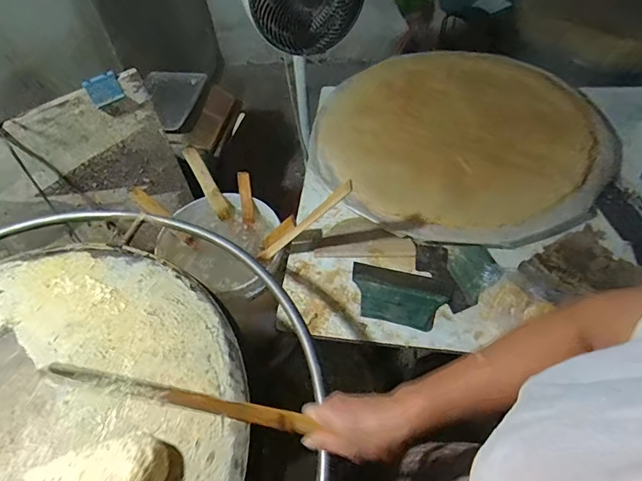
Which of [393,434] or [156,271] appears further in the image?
[156,271]

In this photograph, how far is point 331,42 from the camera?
44.07 inches

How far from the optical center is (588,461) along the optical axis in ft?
0.825

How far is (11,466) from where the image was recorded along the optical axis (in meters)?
0.520

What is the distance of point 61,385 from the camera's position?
57.8cm

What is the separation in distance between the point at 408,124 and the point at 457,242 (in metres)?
0.361

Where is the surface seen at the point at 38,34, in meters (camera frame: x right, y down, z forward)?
(-0.823, -0.602, 1.220)

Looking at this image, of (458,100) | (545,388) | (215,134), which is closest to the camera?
(545,388)

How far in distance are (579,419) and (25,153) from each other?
3.299ft

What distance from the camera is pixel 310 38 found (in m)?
1.108

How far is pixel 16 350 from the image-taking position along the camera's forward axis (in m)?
0.612

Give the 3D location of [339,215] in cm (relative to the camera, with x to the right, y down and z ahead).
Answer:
(3.9, -5.7, 98.9)

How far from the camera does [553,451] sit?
26.7 centimetres

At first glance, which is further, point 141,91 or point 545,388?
point 141,91

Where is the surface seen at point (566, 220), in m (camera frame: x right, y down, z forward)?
(0.505, -0.043, 0.927)

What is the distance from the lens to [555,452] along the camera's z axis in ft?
0.871

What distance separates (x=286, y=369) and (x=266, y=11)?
0.909 metres

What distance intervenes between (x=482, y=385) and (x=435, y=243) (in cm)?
50.3

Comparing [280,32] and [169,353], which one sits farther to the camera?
[280,32]

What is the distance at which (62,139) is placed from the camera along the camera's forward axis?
89.6 cm

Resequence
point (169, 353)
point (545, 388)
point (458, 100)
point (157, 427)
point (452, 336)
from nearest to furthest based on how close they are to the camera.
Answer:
point (545, 388) → point (157, 427) → point (169, 353) → point (452, 336) → point (458, 100)

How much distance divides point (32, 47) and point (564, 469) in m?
1.510

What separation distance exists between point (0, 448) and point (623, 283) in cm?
103.9
